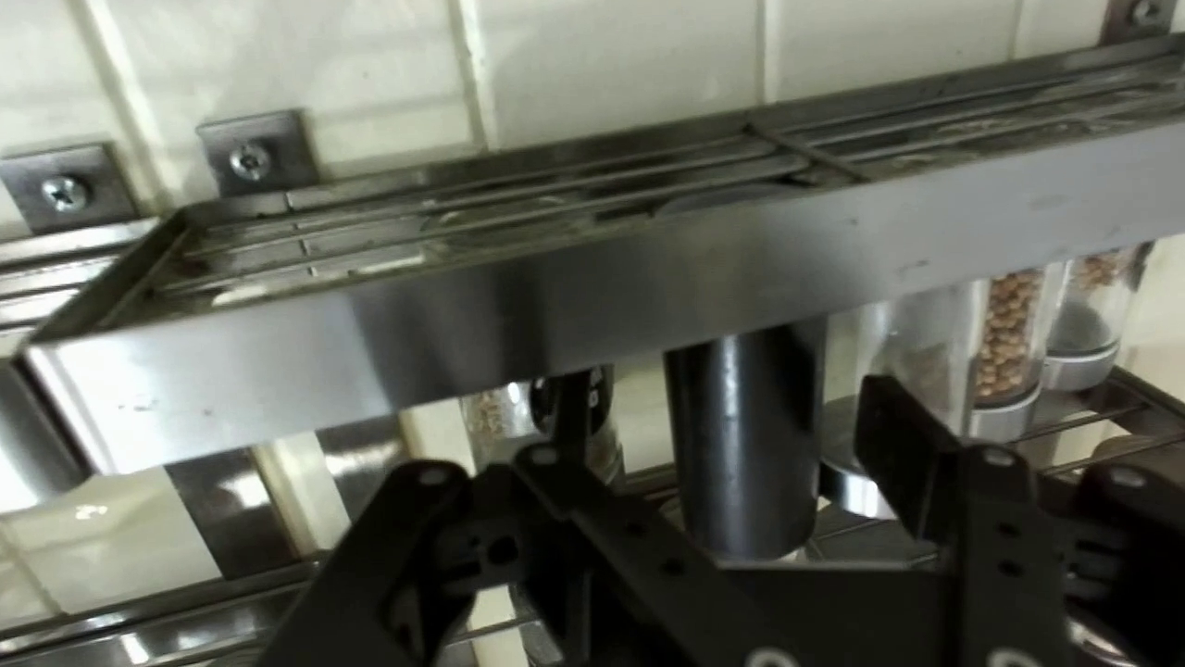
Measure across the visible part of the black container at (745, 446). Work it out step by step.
Real size: about 3.4 cm
Opposite edges: (674, 453), (815, 436)
Size in the image = sqrt((815 - 674)^2 + (453 - 436)^2) = 142 px
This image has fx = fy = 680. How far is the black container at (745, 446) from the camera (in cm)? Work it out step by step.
Distance from the camera = focal length * real size / size in the image = 680 * 3.4 / 142 = 16.3 cm
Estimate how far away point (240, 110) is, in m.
0.167
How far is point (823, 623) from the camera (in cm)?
8.5
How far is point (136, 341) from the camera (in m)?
0.104
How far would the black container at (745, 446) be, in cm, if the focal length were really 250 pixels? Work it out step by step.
Distance from the camera = focal length * real size / size in the image = 250 * 3.4 / 142 = 6.0 cm
